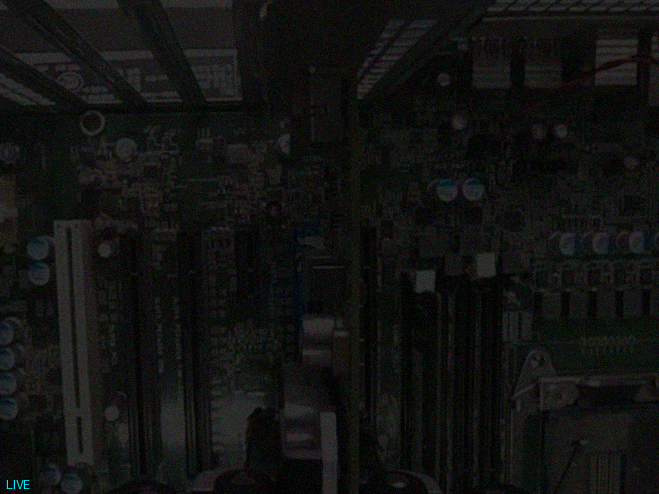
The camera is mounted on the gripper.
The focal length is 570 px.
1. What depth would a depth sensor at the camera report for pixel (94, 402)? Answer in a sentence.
It's roughly 19.1 cm from the lens.
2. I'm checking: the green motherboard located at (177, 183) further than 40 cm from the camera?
nope
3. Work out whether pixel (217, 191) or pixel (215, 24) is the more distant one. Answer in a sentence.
Pixel (217, 191) is more distant.
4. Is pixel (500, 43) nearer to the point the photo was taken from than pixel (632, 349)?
yep
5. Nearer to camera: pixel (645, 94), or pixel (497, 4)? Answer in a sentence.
The closer one is pixel (497, 4).
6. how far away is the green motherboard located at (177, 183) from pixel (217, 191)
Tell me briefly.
Looks like 1.5 cm.
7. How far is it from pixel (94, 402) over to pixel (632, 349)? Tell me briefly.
Around 20.1 cm.
